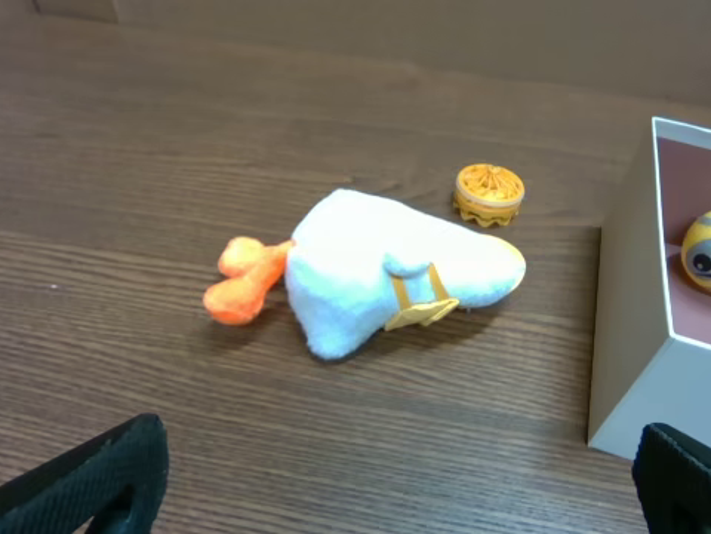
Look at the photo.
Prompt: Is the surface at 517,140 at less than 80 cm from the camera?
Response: yes

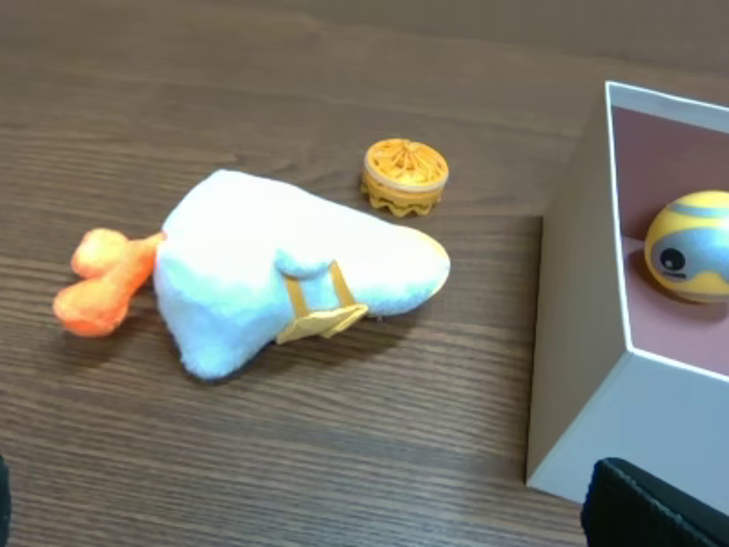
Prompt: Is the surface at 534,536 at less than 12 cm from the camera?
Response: no

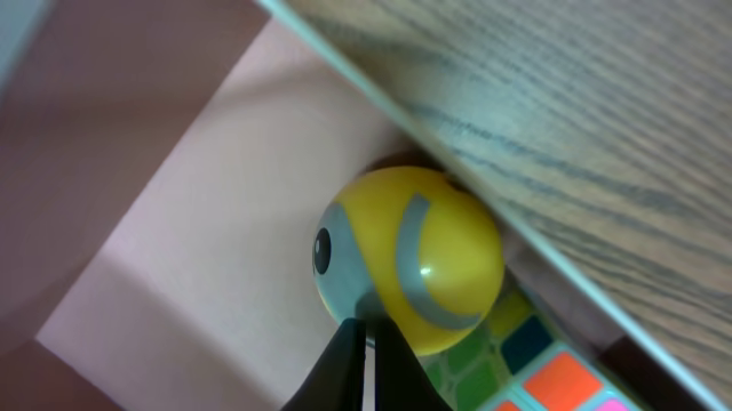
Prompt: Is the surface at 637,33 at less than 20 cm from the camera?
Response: yes

